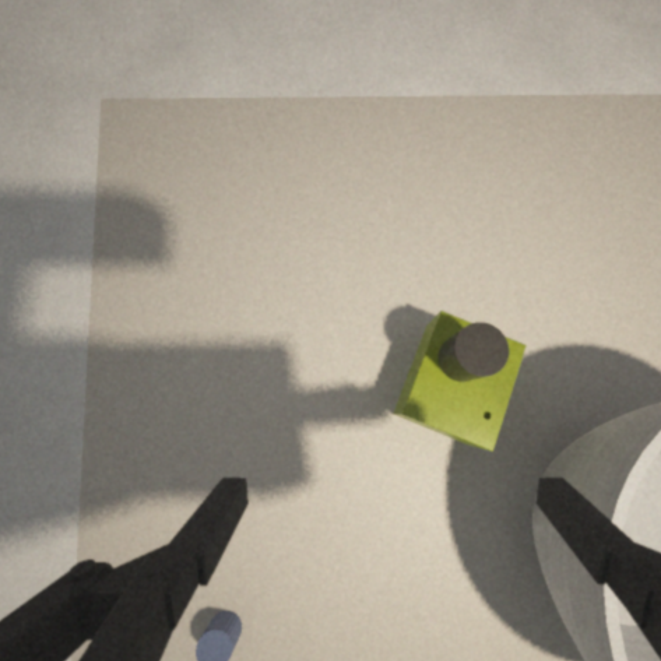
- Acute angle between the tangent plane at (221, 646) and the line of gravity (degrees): 90
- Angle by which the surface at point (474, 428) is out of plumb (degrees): 90
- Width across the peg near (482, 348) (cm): 2.7
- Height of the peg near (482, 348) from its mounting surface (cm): 3.1
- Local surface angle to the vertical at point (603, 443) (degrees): 10
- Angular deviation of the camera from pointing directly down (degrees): 14
